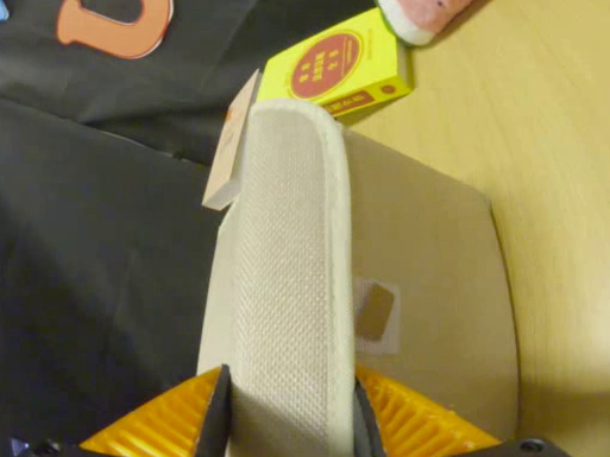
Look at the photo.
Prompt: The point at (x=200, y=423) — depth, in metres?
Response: 0.100 m.

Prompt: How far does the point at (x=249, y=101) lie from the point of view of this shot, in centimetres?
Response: 65.3 cm.

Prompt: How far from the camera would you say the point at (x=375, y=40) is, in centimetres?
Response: 44.5 cm.

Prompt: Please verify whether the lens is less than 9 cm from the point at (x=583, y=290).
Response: No.

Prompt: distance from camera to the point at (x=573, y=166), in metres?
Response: 0.234 m.

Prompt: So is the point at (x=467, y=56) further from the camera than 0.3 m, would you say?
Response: Yes.

